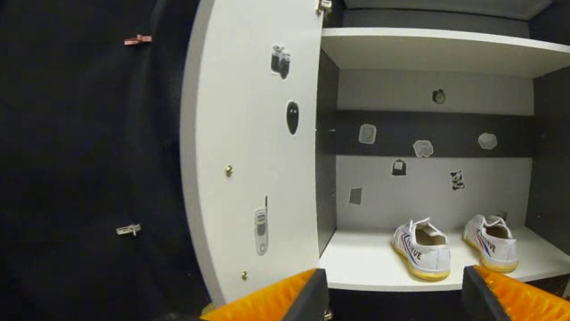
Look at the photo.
shoe cabinet visible: Yes.
camera range to point x=421, y=86: 57.5 cm.
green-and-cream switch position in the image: Green-and-cream switch not visible.
distance camera to point x=334, y=283: 42.6 cm.
